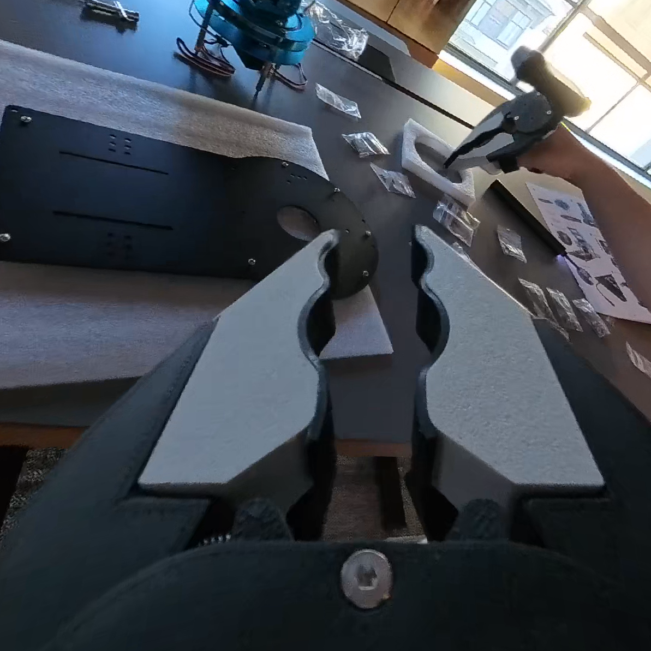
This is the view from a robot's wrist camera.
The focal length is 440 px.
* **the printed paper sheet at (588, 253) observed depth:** 68.3cm.
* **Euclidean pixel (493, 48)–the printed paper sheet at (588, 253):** 389.6cm.
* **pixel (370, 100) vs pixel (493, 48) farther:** Pixel (493, 48).
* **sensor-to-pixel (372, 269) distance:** 39.6cm.
